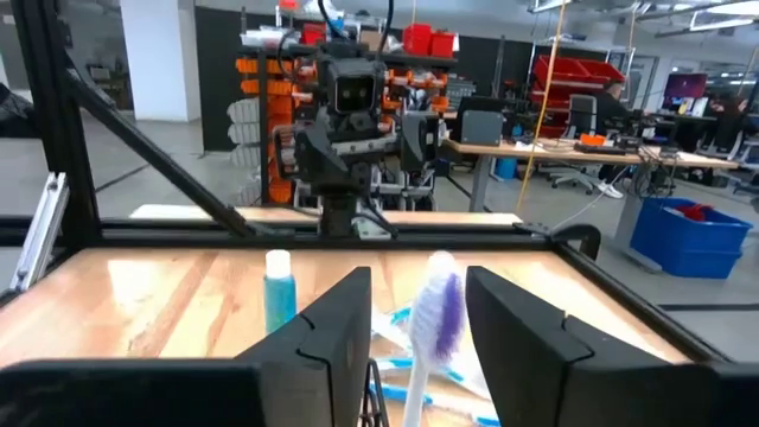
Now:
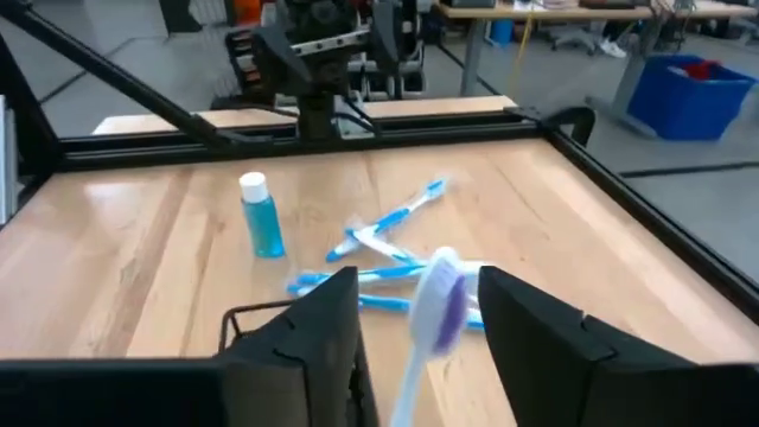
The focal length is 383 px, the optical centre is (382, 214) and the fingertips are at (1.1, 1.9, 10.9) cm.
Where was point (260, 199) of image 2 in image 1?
[283, 276]
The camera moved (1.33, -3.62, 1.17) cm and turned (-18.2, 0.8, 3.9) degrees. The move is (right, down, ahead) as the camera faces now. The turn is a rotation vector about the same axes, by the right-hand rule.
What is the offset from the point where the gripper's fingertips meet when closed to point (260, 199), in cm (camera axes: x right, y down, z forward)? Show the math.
Same point in image 1: (283, 276)
Lens distortion: small
With the camera's turn undone = (283, 276) rotated by (18.2, -0.8, -3.9) degrees = (278, 160)
Parallax in y = 160 - 199 = -39 px
Pixels from centre = 160 - 214 = -54 px
Depth = (focal length * move down - pixels from centre * move ahead) / parallax = (383 * (-3.62) - (-54) * 1.17) / (-39) = (-1386.46 - (-63.18)) / (-39) = -1323.28 / (-39) = 33.9 cm
Right of the camera = (x - centre x) * depth / focal length = (260 - 382) * 33.9 / 383 = -10.8 cm
Down from the camera = (y - centre y) * depth / focal length = (199 - 214) * 33.9 / 383 = -1.3 cm
From the fingertips = (right, down, depth) - fingertips = (-10.8, -1.3, 33.9) - (1.1, 1.9, 10.9) = (-11.9, -3.2, 23.0) cm
Would closing now pinch that exact spot? no
